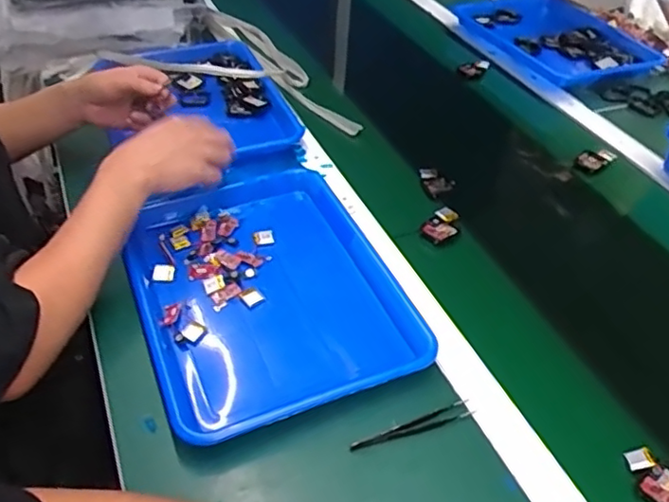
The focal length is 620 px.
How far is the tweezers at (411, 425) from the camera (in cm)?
54.8
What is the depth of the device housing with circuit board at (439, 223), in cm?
74.3
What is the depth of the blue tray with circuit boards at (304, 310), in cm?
66.3
